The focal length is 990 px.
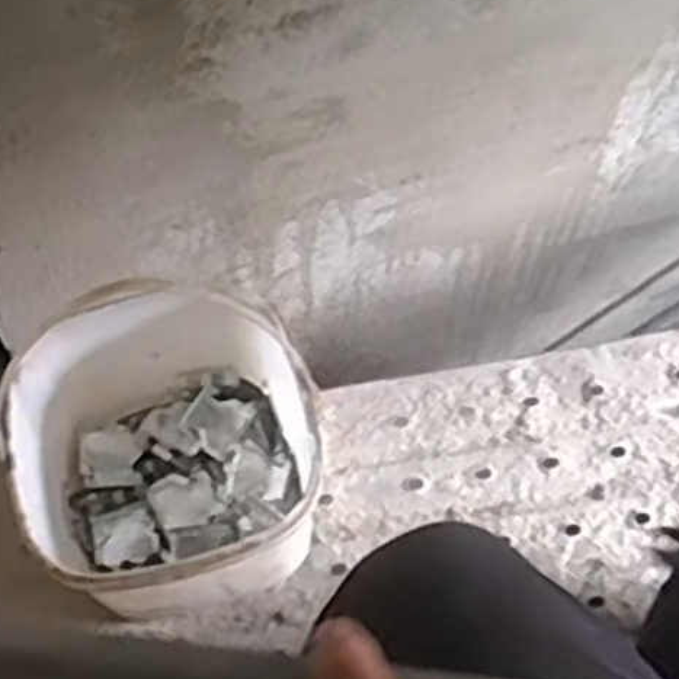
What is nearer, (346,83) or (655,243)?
(346,83)

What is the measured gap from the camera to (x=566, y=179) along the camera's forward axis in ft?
3.67

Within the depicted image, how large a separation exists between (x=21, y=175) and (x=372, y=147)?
1.085ft

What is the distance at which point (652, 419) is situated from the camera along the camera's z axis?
0.90 meters

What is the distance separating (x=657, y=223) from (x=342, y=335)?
437 mm

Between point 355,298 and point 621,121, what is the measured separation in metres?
0.35

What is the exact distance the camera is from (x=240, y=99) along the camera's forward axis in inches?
31.55

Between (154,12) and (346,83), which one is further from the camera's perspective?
(346,83)

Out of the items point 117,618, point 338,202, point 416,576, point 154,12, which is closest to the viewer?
point 416,576

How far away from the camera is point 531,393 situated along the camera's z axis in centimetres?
91.5

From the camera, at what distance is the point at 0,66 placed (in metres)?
0.67

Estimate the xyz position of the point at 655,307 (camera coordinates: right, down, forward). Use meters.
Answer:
(0.460, -0.048, 1.484)

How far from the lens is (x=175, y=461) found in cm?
85.2

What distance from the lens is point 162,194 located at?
0.86 metres

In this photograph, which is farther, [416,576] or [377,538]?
[377,538]

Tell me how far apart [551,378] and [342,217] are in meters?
0.26

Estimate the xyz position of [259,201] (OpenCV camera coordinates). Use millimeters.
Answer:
(-76, -131, 926)

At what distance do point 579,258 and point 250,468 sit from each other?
61.6cm

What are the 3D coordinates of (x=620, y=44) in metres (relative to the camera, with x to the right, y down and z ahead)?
(0.268, -0.283, 0.958)

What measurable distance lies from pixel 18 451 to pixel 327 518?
281mm

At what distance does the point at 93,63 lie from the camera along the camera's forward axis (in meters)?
0.71

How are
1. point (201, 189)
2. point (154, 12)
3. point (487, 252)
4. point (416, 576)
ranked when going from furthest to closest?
point (487, 252) > point (201, 189) > point (154, 12) > point (416, 576)

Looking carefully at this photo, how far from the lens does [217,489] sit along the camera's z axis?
0.84 meters
